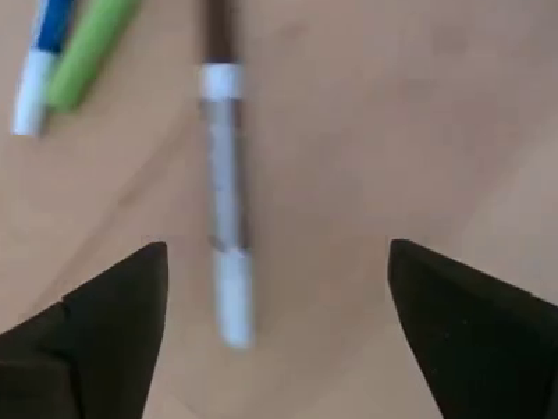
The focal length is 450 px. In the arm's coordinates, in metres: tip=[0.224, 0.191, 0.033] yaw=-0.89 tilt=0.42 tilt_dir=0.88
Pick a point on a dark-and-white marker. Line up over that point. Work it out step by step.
Dark-and-white marker: at (223, 174)
Going straight down, the gripper lands at: (275, 244)
Error right in the picture ≈ -0.017 m
Error up in the picture ≈ 0.023 m
Picture right, in the arm's axes = (cos(yaw), sin(yaw)) = (cos(-0.89), sin(-0.89)) = (0.629, -0.777)
Picture up, in the arm's axes = (-sin(yaw), cos(yaw)) = (0.777, 0.629)
Move = error right · picture right + error up · picture up = -0.017 · (0.629, -0.777) + 0.023 · (0.777, 0.629) = (0.007, 0.028) m
Target = tip + move = (0.224, 0.191) + (0.007, 0.028) = (0.231, 0.219) m
Length of the move = √(0.007² + 0.028²) = 0.029 m
Lined up to begin with (within 0.02 m)? 0.029 ≥ 0.02, so no
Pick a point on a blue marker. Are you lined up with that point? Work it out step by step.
Blue marker: at (52, 20)
Going straight down, the gripper lands at: (275, 244)
Error right in the picture ≈ -0.073 m
Error up in the picture ≈ 0.073 m
Picture right, in the arm's axes = (cos(yaw), sin(yaw)) = (cos(-0.89), sin(-0.89)) = (0.629, -0.777)
Picture up, in the arm's axes = (-sin(yaw), cos(yaw)) = (0.777, 0.629)
Move = error right · picture right + error up · picture up = -0.073 · (0.629, -0.777) + 0.073 · (0.777, 0.629) = (0.011, 0.103) m
Target = tip + move = (0.224, 0.191) + (0.011, 0.103) = (0.235, 0.294) m
Length of the move = √(0.011² + 0.103²) = 0.104 m
Lined up (within 0.02 m)? 0.104 ≥ 0.02, so no
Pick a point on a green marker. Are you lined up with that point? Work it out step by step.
Green marker: at (103, 27)
Going straight down, the gripper lands at: (275, 244)
Error right in the picture ≈ -0.057 m
Error up in the picture ≈ 0.072 m
Picture right, in the arm's axes = (cos(yaw), sin(yaw)) = (cos(-0.89), sin(-0.89)) = (0.629, -0.777)
Picture up, in the arm's axes = (-sin(yaw), cos(yaw)) = (0.777, 0.629)
Move = error right · picture right + error up · picture up = -0.057 · (0.629, -0.777) + 0.072 · (0.777, 0.629) = (0.020, 0.090) m
Target = tip + move = (0.224, 0.191) + (0.020, 0.090) = (0.244, 0.281) m
Length of the move = √(0.020² + 0.090²) = 0.092 m
Lined up (within 0.02 m)? 0.092 ≥ 0.02, so no
